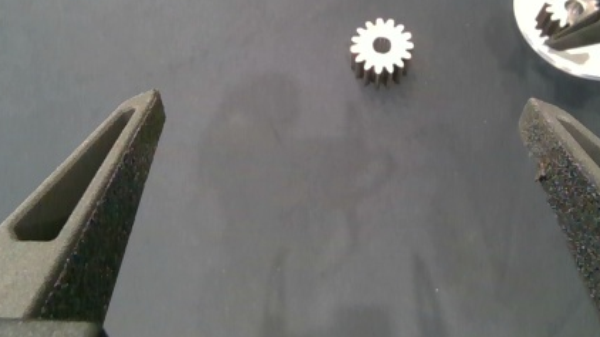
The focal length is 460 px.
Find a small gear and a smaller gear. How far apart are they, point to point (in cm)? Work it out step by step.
Small gear: pixel (381, 43), depth ~ 39.4 cm
Smaller gear: pixel (570, 3), depth ~ 38.2 cm
Gap in the image plane ~ 15.9 cm
Depth gap = 39.4 - 38.2 = 1.2 cm
Distance = sqrt(gap in the image plane**2 + depth gap**2) = sqrt(15.9**2 + 1.2**2) = 15.9 cm
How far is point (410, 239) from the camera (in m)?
0.354
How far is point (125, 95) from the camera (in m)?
0.409
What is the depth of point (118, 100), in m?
0.408
